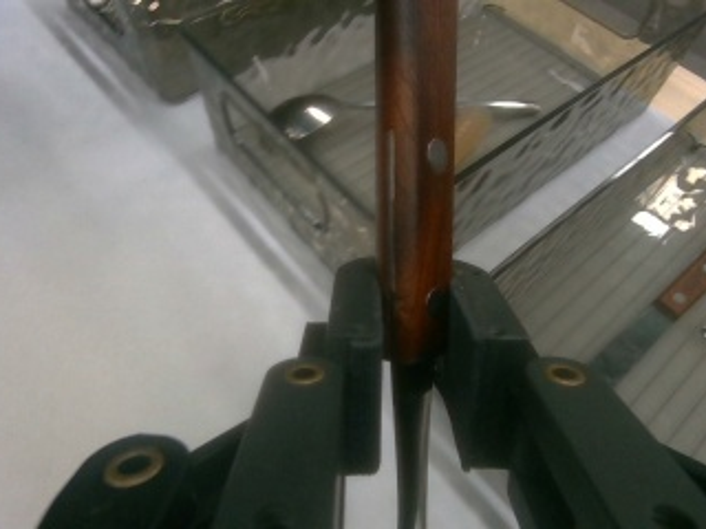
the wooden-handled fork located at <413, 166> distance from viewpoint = 81 millimeters
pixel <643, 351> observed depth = 231 millimeters
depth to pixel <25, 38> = 338 millimeters
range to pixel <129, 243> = 256 millimeters
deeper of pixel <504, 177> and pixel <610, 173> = Pixel <610, 173>
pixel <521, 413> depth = 68 millimeters
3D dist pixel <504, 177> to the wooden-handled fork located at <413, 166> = 156 millimeters
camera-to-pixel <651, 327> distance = 238 millimeters
